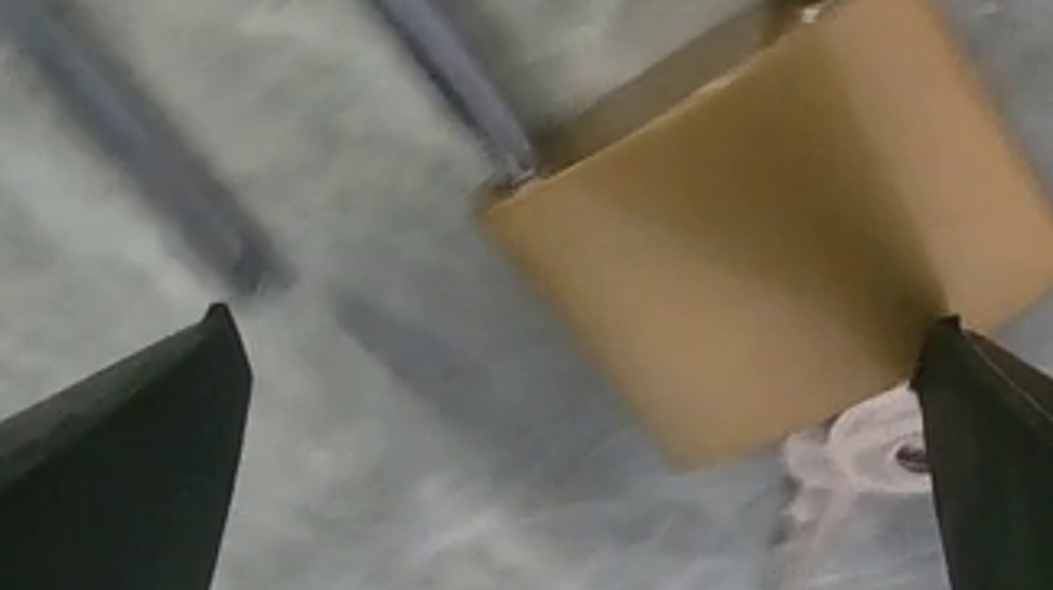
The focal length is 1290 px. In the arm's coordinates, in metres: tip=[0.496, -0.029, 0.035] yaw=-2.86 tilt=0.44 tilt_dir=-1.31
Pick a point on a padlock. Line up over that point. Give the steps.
Padlock: at (751, 229)
Where the gripper would land: (575, 337)
Gap right in the picture ≈ 0.020 m
Gap up in the picture ≈ 0.015 m
Picture right, in the arm's axes = (cos(yaw), sin(yaw)) = (cos(-2.86), sin(-2.86)) = (-0.961, -0.278)
Picture up, in the arm's axes = (-sin(yaw), cos(yaw)) = (0.278, -0.961)
Move = gap right * picture right + gap up * picture up = 0.020 * (-0.961, -0.278) + 0.015 * (0.278, -0.961) = (-0.015, -0.020) m
New position = tip + move = (0.496, -0.029) + (-0.015, -0.020) = (0.481, -0.049) m
Distance to move = sqrt((-0.015)^2 + (-0.020)^2) = 0.025 m
Lined up before moving (within 0.02 m)? 0.025 >= 0.02, so no
